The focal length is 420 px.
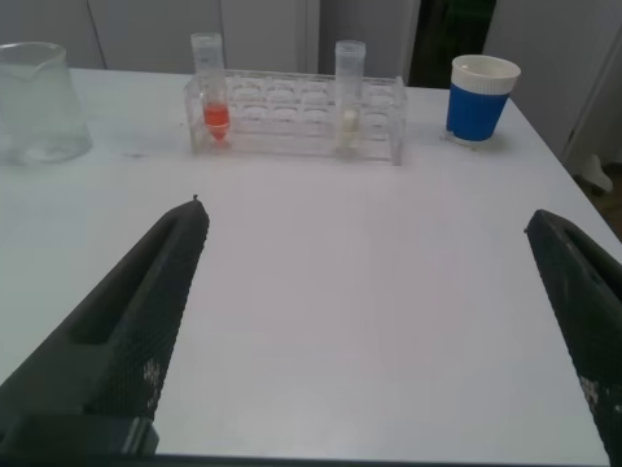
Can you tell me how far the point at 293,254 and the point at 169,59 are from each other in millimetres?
1256

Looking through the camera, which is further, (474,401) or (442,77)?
(442,77)

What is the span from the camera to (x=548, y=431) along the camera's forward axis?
0.800 feet

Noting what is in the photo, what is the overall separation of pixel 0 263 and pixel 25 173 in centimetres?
14.4

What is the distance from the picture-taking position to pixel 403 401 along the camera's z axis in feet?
0.851

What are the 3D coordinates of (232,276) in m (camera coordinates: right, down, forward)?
(-0.062, 0.035, 0.341)

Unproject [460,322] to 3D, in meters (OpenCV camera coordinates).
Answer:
(0.111, 0.066, 0.306)

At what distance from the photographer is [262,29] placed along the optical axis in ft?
3.818

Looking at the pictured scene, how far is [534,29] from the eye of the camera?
134.9 cm

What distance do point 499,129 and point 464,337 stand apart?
1.199 ft

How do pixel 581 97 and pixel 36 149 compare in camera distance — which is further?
pixel 581 97

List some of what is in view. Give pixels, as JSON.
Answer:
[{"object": "beaker", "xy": [34, 100]}]

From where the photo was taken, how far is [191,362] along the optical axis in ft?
0.923

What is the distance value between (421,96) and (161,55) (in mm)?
1051

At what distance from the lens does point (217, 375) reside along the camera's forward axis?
0.898ft

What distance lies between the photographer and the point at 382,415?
0.252m

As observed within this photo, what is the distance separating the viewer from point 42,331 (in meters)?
0.299

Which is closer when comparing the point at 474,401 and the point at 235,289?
the point at 474,401
